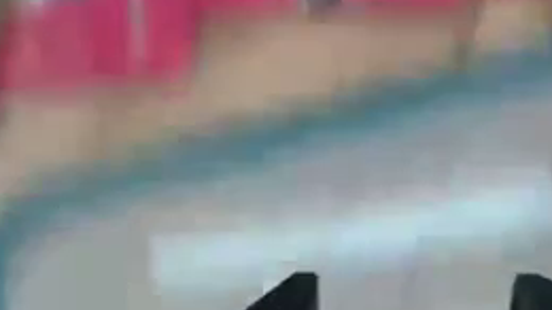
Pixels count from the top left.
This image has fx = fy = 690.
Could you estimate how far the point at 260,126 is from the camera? From the viewpoint of this photo, the point at 260,126 is 25.4 centimetres away.
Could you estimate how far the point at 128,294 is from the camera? From the viewpoint of this photo, the point at 128,294 is 23.8 centimetres away.
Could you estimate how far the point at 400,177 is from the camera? From the viewpoint of this photo, the point at 400,177 is 23.5 centimetres away.
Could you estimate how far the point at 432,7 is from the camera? From the viewpoint of this photo, the point at 432,7 is 26.0 centimetres away.
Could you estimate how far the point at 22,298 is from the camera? From the viewpoint of this photo, the point at 22,298 is 24.5 centimetres away.
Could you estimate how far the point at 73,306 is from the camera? From the viewpoint of this photo, the point at 73,306 is 23.9 centimetres away.
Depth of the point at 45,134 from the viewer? The camera is separated from the point at 45,134 by 27.1 centimetres.
